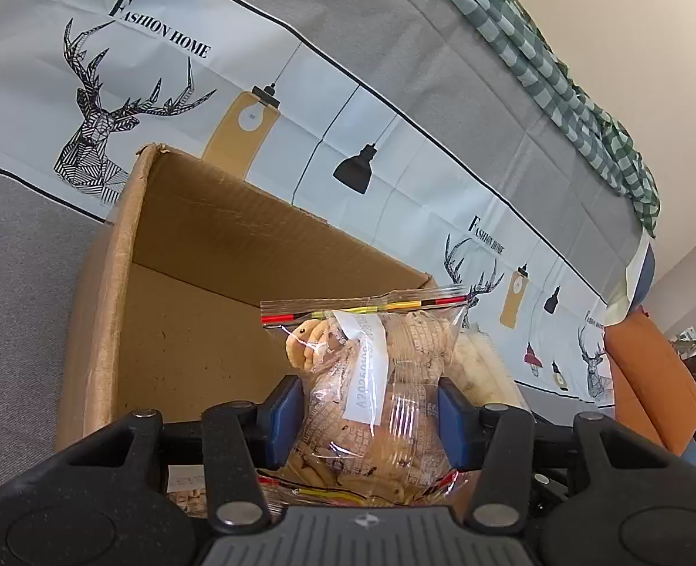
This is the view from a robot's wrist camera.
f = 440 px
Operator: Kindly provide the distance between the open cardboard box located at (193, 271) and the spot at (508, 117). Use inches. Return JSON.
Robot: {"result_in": 22.2}
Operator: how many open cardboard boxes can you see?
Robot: There is one open cardboard box.
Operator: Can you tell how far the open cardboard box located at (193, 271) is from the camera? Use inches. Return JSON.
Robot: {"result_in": 12.8}
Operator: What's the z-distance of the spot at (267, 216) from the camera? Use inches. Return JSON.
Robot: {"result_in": 12.0}
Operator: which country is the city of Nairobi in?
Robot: Nairobi is in Kenya.
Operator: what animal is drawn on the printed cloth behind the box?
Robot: The cloth has antlered deer heads drawn on it.
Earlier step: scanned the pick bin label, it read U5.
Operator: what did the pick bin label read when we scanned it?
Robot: It read U5.
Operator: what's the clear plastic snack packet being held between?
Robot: It's held between the gripper's two blue-tipped fingers.
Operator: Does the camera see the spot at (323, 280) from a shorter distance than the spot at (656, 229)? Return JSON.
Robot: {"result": true}
